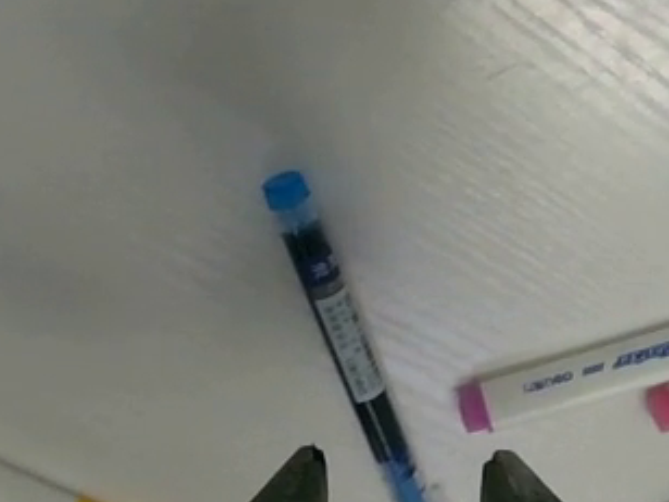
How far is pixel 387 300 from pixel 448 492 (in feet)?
0.204

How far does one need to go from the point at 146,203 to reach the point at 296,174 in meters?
0.034

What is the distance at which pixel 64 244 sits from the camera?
0.661 feet

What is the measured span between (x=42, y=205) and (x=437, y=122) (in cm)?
8.9

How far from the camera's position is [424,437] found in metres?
0.221

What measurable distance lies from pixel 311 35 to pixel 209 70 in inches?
0.88

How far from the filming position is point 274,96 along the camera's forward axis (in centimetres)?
18.5

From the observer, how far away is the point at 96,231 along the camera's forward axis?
20.0 cm

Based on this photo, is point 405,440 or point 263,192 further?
point 405,440

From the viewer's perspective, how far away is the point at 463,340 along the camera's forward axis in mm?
209

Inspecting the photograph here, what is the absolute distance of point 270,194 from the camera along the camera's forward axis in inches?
7.53

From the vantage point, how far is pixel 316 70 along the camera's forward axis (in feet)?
0.600

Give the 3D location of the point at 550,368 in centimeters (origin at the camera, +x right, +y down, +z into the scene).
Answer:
(5.4, 2.9, 20.8)

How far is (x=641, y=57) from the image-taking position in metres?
0.179

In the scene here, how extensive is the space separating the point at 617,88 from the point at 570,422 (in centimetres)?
8.8

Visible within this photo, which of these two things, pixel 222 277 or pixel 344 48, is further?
pixel 222 277

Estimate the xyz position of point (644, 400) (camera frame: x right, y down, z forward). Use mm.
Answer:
(81, 39, 215)

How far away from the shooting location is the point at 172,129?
0.621 feet

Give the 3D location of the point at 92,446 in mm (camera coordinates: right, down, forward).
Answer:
(-63, 51, 225)

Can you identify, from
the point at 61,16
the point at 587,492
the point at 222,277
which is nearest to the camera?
the point at 61,16

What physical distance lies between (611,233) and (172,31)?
10.5 centimetres

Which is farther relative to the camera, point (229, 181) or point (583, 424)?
point (583, 424)

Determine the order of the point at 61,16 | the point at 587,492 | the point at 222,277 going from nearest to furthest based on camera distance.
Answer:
the point at 61,16 < the point at 222,277 < the point at 587,492
